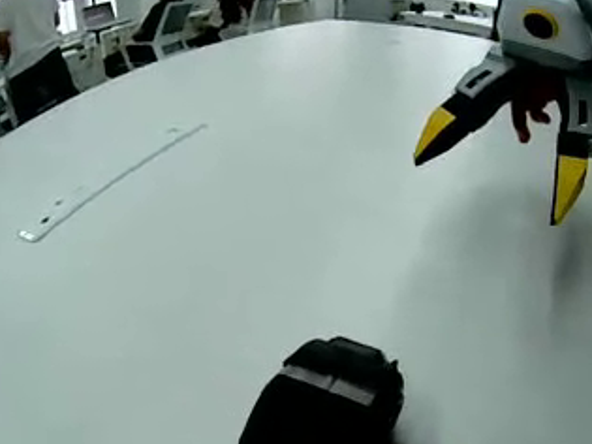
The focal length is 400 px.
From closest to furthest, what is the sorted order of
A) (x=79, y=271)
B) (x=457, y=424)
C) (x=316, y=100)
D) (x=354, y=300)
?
(x=457, y=424) → (x=354, y=300) → (x=79, y=271) → (x=316, y=100)

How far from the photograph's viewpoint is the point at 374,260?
0.283m

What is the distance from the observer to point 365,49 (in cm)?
97.8

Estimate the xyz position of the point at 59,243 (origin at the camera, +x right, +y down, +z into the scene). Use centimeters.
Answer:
(-23.9, 0.9, 35.0)

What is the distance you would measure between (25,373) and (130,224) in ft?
0.557

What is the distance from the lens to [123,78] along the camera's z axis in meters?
1.022

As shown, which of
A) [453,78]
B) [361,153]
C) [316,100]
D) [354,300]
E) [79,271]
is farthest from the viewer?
[453,78]

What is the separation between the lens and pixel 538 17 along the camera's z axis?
21.5 centimetres

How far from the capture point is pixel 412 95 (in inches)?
24.58

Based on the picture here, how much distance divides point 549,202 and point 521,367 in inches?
8.65

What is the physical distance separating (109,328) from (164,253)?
0.081m

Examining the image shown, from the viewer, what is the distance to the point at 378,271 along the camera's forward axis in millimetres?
272

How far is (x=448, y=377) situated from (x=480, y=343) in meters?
0.034

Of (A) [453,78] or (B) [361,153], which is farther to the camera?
(A) [453,78]

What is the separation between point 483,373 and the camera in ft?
0.639

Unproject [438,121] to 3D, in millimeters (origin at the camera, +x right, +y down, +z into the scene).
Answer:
(102, -78, 278)

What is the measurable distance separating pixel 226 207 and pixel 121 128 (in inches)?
14.57

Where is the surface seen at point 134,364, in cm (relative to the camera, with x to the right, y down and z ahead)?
(-10.5, 8.3, 22.5)

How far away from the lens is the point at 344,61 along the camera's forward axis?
854mm

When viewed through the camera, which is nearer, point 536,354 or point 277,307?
point 536,354

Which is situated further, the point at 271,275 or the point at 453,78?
the point at 453,78

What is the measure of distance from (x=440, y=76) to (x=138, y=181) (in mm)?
609

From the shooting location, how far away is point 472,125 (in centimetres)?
27.6
